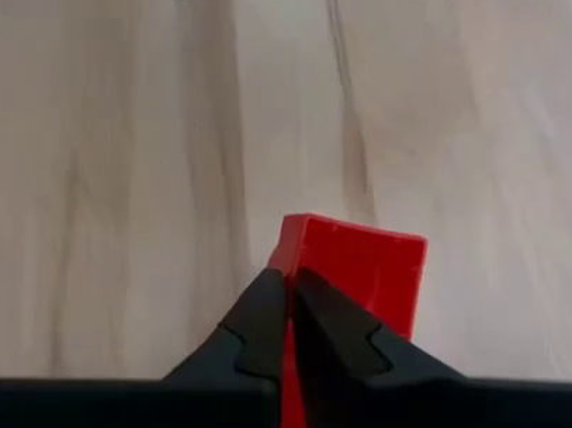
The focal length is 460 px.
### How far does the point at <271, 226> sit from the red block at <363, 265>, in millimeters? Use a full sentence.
In the real scene, the red block at <363, 265> and the point at <271, 226> are separated by 63 millimeters, point to point.

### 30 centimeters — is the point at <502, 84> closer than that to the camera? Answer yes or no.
yes

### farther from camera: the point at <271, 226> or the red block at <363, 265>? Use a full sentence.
In this photo, of the point at <271, 226> and the red block at <363, 265>, the more distant one is the point at <271, 226>.

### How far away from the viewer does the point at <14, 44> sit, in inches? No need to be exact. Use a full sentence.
From the lens, the point at <14, 44> is about 8 inches away.

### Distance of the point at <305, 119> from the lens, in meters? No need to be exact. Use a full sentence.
The point at <305, 119> sits 0.18 meters from the camera.

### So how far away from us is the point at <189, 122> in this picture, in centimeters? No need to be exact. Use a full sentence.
The point at <189, 122> sits 18 centimeters from the camera.

